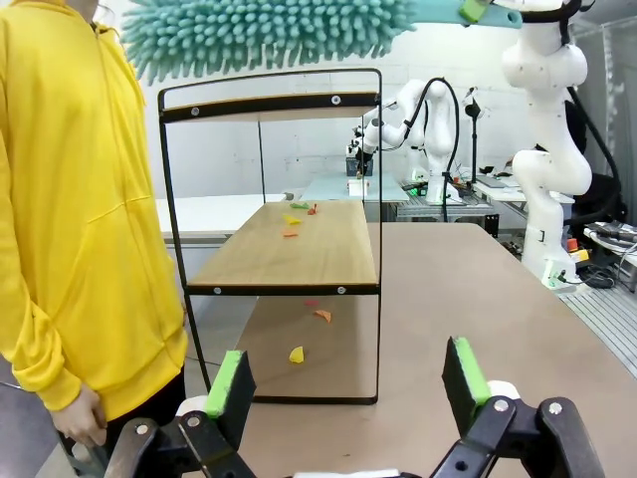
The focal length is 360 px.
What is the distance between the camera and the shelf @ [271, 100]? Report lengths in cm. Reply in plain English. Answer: That's 29.0 cm.
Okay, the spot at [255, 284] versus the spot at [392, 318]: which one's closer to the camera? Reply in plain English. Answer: The spot at [255, 284] sits closer.
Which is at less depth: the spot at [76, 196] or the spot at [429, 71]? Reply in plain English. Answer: Looks like the spot at [76, 196].
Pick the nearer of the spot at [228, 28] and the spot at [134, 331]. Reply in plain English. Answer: It's the spot at [228, 28].
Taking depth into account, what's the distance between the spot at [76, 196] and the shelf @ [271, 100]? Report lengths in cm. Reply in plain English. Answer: I get 27.7 cm.
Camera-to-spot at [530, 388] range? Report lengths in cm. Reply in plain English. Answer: 38.9 cm or so.
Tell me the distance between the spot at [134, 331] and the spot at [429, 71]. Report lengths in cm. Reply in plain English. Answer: That's roughly 360.6 cm.
